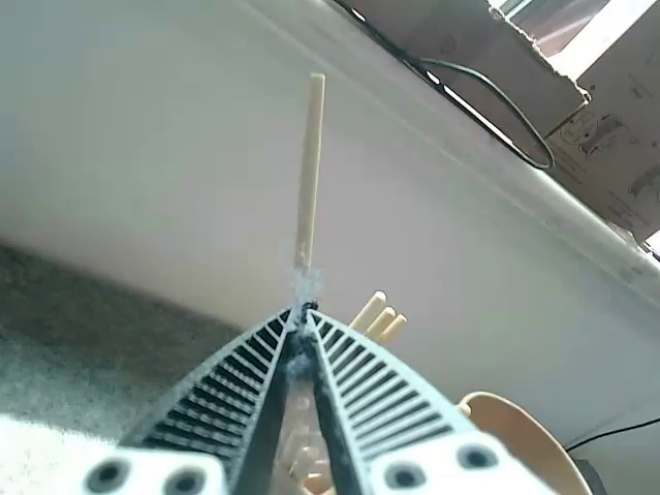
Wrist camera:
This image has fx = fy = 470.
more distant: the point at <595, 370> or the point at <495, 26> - The point at <595, 370>.
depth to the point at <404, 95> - 11.6 inches.
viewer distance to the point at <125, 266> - 15.0 inches.
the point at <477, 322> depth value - 18.6 inches.
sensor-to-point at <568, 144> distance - 16.3 inches.
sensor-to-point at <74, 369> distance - 12.4 inches.
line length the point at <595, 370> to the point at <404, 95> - 17.1 inches.
